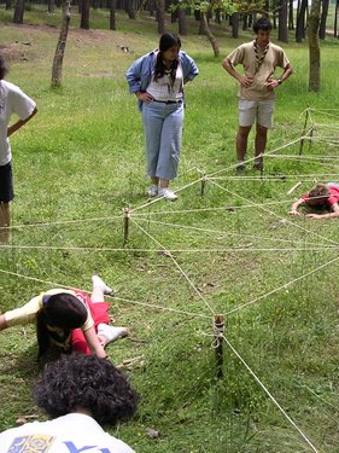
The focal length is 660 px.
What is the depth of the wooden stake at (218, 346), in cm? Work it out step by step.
Endpoints: (218, 314), (218, 378)
Physical size ≈ 31.6 cm
Size in the image = 378 - 314 = 64 px
Depth = focal length · physical size / size in the image = 660 · 31.6 / 64 = 325.9 cm
